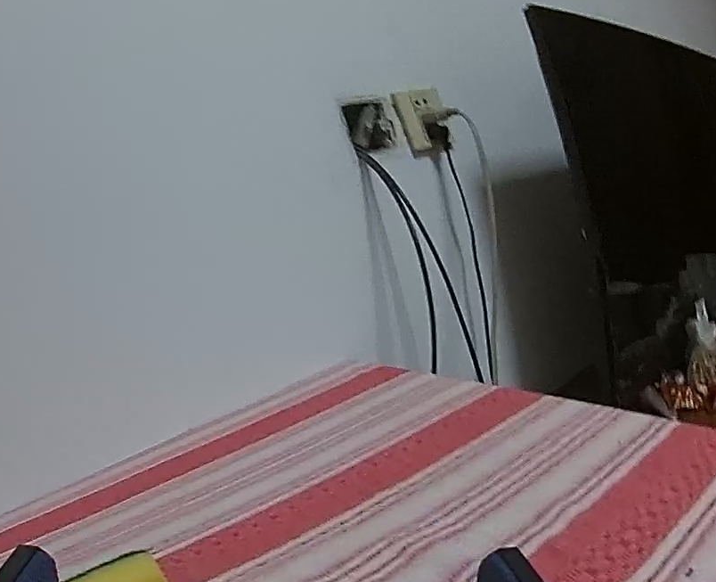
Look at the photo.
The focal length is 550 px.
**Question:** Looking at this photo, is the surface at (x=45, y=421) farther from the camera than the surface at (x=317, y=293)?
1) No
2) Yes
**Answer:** 1

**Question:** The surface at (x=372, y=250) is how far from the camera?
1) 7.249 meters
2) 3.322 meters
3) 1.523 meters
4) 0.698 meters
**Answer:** 4

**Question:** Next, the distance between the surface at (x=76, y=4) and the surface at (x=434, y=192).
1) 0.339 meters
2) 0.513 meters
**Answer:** 2

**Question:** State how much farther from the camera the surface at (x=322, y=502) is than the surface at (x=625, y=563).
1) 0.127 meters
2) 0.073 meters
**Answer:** 1

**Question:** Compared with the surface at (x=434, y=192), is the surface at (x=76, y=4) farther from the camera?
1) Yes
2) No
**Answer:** 2

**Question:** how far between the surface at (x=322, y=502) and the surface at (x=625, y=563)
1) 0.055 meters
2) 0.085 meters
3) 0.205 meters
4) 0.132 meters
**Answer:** 3

